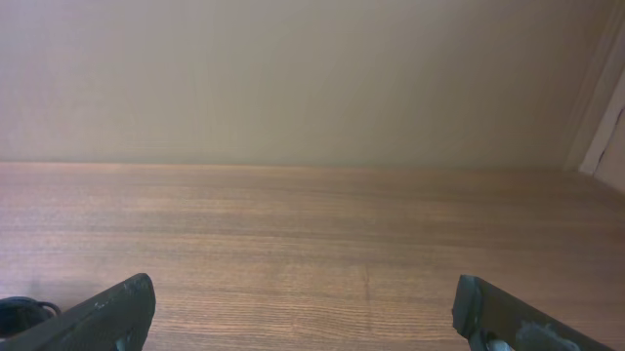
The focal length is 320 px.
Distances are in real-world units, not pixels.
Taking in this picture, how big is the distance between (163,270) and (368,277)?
0.236m

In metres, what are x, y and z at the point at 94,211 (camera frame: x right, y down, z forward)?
(-0.327, 0.055, 0.477)

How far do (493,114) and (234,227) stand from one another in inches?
20.44

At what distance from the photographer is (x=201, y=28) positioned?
547 mm

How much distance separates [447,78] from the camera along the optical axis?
57.6 cm

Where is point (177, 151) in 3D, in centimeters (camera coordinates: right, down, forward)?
(-26.9, -4.7, 64.4)

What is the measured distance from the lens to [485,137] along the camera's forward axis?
0.622 metres

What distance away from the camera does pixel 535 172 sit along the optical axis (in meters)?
0.625

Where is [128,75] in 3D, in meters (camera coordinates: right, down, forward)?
(-0.335, -0.184, 0.582)

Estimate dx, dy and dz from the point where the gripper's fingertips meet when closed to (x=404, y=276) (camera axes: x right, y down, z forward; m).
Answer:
(0.109, 0.081, 0.266)

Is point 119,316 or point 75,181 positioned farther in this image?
point 75,181

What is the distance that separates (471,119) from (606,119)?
24.4cm

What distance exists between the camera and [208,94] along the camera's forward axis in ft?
1.951

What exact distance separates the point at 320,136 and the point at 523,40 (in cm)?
39.3

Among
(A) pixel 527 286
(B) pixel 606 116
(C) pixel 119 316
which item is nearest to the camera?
(C) pixel 119 316

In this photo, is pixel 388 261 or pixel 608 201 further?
pixel 608 201

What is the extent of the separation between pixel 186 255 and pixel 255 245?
0.280 ft

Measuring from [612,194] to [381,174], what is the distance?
1.295 feet

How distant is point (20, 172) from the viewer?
59.9 centimetres

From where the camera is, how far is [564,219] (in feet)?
1.540

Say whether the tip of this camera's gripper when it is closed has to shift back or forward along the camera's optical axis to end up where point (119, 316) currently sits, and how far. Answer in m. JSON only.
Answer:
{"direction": "back", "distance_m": 0.018}

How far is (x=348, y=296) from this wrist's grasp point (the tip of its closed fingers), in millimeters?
259

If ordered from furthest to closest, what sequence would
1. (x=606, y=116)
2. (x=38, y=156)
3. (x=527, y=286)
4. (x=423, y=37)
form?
1. (x=38, y=156)
2. (x=606, y=116)
3. (x=423, y=37)
4. (x=527, y=286)

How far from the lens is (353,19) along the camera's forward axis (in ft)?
1.763

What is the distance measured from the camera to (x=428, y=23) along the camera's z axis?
0.538 metres

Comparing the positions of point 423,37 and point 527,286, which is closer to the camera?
point 527,286

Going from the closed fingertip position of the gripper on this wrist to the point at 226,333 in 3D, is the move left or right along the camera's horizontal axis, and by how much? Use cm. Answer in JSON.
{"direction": "left", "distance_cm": 7.7}
